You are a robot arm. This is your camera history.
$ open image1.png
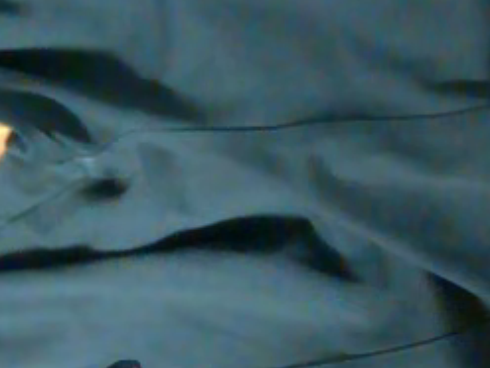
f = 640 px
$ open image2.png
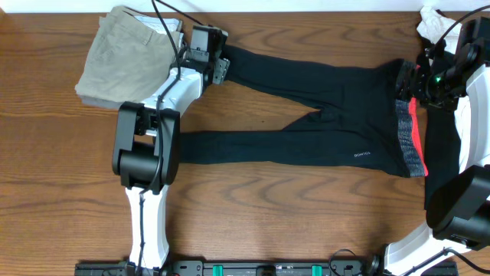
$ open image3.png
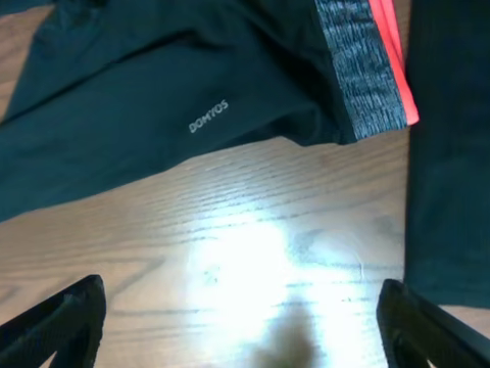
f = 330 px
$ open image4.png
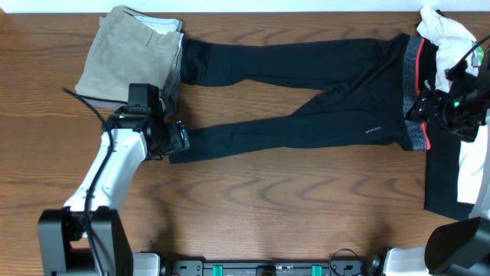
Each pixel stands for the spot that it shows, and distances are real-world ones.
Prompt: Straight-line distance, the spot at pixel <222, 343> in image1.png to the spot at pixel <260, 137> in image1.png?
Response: 100 mm

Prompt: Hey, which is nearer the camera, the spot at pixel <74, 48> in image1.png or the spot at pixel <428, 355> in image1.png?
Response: The spot at pixel <428, 355> in image1.png

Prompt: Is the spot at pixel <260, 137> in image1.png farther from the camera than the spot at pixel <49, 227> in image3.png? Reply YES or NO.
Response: NO

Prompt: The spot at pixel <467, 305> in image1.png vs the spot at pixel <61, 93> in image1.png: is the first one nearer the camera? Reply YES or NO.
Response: YES

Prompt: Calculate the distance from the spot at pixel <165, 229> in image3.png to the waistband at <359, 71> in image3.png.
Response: 225 mm

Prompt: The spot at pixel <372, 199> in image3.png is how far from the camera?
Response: 286 mm

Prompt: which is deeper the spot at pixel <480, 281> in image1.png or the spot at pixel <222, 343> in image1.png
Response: The spot at pixel <222, 343> in image1.png

